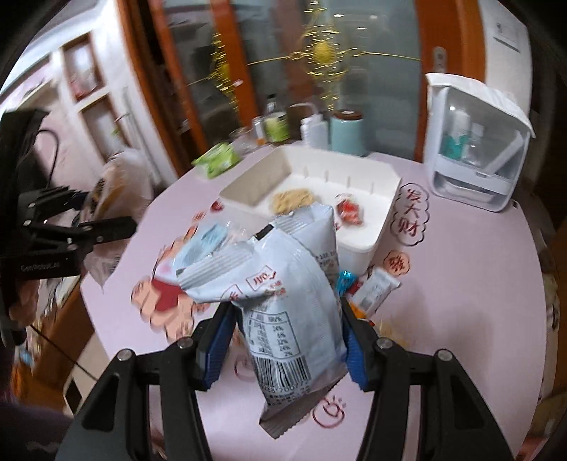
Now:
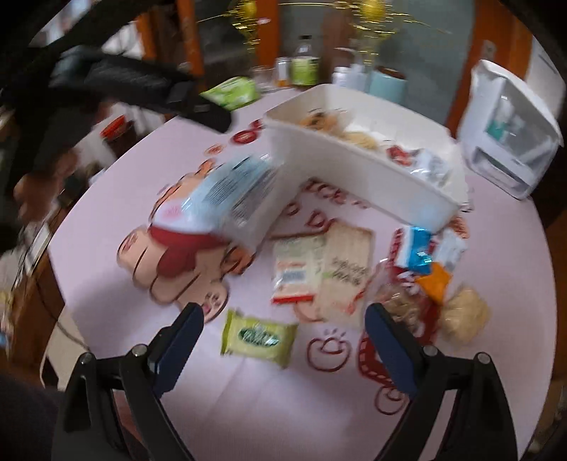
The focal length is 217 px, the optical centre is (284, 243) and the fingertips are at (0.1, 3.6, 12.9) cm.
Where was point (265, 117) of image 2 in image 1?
[218, 199]
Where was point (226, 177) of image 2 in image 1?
[198, 243]
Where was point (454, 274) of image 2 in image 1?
[379, 310]
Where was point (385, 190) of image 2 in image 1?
[312, 245]
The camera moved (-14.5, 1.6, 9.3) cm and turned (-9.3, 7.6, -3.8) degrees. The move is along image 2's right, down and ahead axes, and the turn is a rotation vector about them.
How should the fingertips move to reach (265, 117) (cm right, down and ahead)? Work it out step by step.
In image 1: (218, 199)
Lens distortion: significant, but it mostly cancels in the depth
Without the rotation = (218, 199) rotated by (9.3, -7.6, 3.8) degrees = (185, 151)
Shift in x = 185 - 265 = -80 px
Pixels from centre = 185 - 284 = -99 px
Depth = (focal length · move right - pixels from centre · move ahead) / shift = (217 · (-14.5) - (-99) · 9.3) / (-80) = (-3146.5 - (-920.7)) / (-80) = -2225.8 / (-80) = 27.8 cm
Right of the camera ≈ -2.7 cm
Down from the camera ≈ -18.4 cm
Offset = (right, down, depth) - fingertips = (-2.7, -18.4, 27.8) - (0.1, 3.6, 12.9) = (-2.8, -22.0, 14.9) cm
Between the fingers? no
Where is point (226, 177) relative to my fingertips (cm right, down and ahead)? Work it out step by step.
In image 1: (198, 243)
Lens distortion: too large to triangulate
Depth ≈ 29.2 cm
Right of the camera ≈ -8.2 cm
Down from the camera ≈ -9.5 cm
Offset = (right, down, depth) - fingertips = (-8.2, -9.5, 29.2) - (0.1, 3.6, 12.9) = (-8.3, -13.1, 16.3) cm
Between the fingers? no
